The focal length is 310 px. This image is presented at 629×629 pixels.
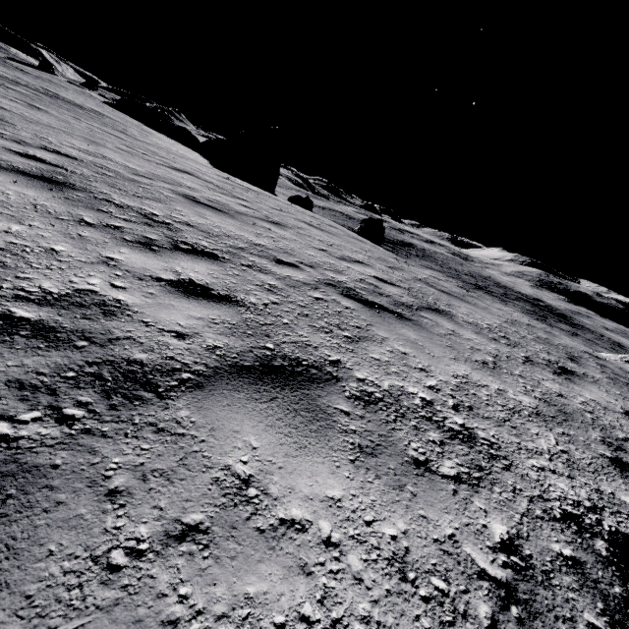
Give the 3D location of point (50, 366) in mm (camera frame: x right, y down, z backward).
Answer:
(-1221, 239, -1455)

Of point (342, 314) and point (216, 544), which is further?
point (342, 314)

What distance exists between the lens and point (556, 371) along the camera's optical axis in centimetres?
481

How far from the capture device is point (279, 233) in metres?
6.42

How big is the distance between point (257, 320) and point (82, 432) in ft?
4.96

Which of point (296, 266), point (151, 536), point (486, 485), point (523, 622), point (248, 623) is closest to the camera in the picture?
point (248, 623)

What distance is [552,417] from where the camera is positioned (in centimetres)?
311

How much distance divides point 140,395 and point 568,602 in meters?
2.11

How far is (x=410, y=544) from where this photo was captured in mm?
1321

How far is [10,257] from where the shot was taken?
211 centimetres

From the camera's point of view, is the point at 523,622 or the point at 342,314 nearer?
the point at 523,622

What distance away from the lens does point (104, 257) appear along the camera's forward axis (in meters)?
2.62

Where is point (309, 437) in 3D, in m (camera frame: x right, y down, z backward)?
(-0.03, 0.65, -1.65)

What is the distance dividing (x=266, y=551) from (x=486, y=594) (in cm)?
91

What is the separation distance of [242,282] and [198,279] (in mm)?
474

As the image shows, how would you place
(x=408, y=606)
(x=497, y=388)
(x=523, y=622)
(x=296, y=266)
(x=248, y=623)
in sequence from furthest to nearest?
(x=296, y=266)
(x=497, y=388)
(x=523, y=622)
(x=408, y=606)
(x=248, y=623)

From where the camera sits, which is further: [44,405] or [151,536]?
[44,405]

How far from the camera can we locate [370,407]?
2.10 metres

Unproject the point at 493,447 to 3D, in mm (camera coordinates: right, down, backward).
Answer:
(1269, 942, -2225)

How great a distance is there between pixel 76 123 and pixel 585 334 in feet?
224

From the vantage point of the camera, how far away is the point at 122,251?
2855 millimetres

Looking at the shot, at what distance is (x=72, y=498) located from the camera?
40.3 inches

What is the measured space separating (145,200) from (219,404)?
4405 millimetres
